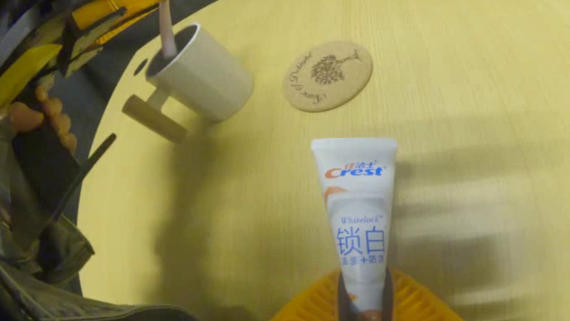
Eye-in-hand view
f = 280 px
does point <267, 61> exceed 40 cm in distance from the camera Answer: No.
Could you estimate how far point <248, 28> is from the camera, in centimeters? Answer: I'd estimate 34.6 cm.
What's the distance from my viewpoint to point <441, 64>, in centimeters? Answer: Roughly 18.0 cm from the viewpoint.
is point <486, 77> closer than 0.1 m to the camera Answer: No.
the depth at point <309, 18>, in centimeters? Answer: It's about 28.8 cm away.
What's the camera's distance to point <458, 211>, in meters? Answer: The camera is 0.137 m from point <458, 211>.
